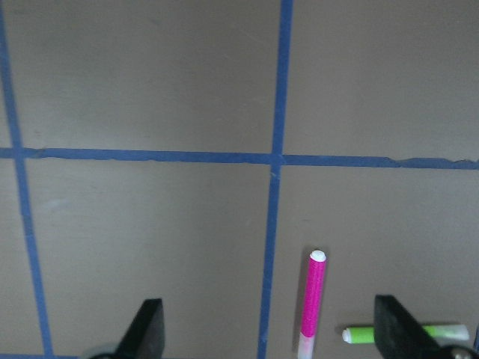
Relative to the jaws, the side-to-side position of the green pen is 10.3 cm to the right.
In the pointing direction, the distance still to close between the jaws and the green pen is 18.8 cm.
